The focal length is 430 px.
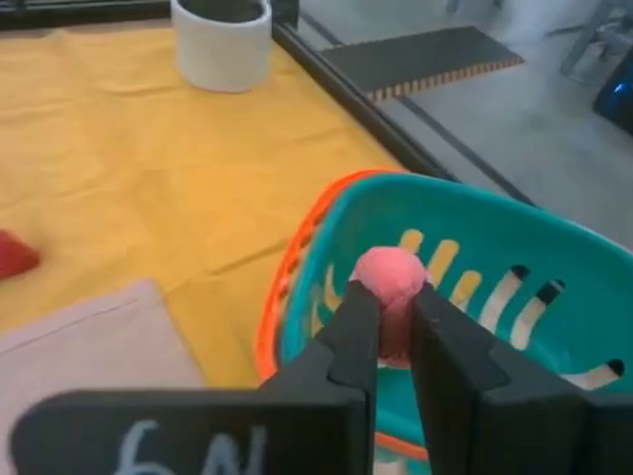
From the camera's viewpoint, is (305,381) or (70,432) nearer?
(70,432)

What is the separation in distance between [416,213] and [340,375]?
23.5 cm

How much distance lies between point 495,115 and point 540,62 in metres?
0.885

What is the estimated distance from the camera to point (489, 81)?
7.805 ft

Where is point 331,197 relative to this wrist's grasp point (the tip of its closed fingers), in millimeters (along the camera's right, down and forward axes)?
(-10, -43, 161)

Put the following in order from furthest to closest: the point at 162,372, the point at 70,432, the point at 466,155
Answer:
1. the point at 466,155
2. the point at 162,372
3. the point at 70,432

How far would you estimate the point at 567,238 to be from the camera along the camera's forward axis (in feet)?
0.872

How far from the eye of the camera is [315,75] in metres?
0.507

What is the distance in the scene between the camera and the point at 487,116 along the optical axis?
212.3 centimetres

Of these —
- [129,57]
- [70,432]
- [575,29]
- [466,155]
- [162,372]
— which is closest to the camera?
[70,432]

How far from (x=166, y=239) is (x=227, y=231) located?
45mm

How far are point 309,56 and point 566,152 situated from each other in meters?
1.984

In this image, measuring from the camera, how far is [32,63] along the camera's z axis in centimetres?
44.1

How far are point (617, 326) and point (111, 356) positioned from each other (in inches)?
12.61

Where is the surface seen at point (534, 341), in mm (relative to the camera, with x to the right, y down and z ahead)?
(168, 80, 317)

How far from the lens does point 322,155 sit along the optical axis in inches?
16.77

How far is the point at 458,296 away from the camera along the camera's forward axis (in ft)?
1.076

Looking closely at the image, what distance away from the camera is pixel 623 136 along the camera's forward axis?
2242mm

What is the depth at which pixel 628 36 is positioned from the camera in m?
2.466

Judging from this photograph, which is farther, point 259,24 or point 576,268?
point 259,24

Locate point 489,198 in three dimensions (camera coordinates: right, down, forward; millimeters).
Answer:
(111, -25, 267)

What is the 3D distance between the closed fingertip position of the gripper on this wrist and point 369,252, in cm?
1.8

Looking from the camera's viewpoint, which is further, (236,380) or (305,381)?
(236,380)

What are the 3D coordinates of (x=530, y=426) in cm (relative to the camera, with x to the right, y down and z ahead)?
(2.2, 2.0, 4.3)

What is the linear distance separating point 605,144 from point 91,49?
8.073ft

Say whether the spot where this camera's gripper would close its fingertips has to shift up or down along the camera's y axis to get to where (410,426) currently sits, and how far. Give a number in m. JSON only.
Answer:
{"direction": "down", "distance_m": 0.064}

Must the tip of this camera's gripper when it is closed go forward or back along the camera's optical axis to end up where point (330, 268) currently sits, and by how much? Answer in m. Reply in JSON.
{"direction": "forward", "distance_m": 0.164}
